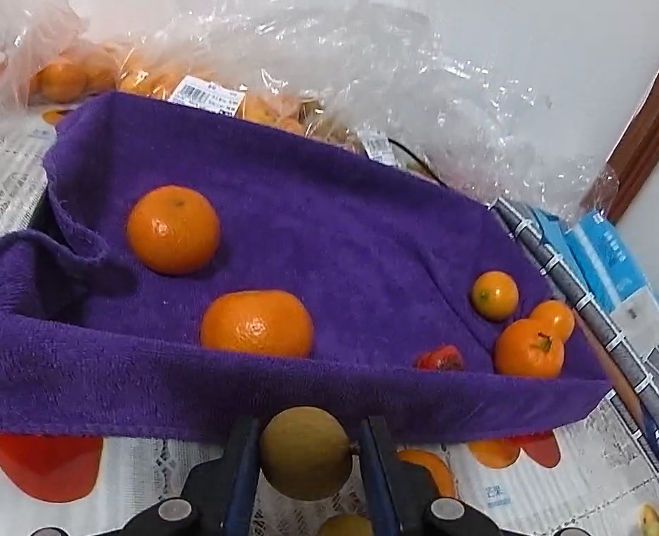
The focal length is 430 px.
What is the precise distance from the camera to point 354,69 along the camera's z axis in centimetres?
40.1

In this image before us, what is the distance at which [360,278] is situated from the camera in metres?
0.250

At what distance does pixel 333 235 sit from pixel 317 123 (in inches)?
5.79

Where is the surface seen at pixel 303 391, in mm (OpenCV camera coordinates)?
(-8, 40, 134)

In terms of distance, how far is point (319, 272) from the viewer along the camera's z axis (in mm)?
236

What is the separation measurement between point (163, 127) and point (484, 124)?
14.57 inches

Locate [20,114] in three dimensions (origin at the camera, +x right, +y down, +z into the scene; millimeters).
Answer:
(-219, -120, 239)

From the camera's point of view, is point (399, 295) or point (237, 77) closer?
point (399, 295)

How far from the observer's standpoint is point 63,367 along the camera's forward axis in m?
0.101

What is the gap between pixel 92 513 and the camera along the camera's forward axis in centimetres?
9.8

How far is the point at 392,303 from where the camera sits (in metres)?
0.246

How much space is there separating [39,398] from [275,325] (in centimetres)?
8.0

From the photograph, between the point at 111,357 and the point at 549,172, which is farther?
the point at 549,172

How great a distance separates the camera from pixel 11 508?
0.279ft

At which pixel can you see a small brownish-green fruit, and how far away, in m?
(307, 451), 0.105 m

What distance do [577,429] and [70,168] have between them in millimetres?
332

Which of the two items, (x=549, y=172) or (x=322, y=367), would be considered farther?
(x=549, y=172)

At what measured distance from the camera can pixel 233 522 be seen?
72mm
